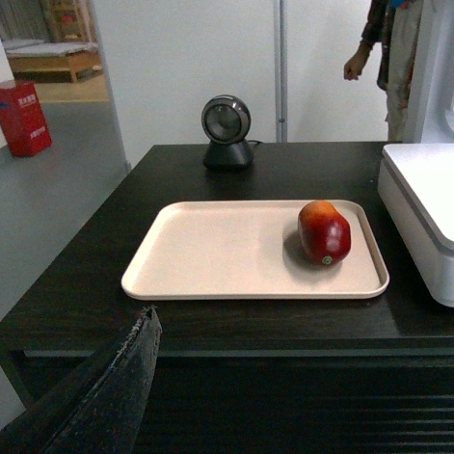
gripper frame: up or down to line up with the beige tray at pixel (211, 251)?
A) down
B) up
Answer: A) down
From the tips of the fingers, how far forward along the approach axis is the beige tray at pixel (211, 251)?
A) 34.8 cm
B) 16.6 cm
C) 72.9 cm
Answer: A) 34.8 cm
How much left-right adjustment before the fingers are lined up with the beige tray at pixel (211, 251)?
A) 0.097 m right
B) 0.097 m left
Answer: B) 0.097 m left
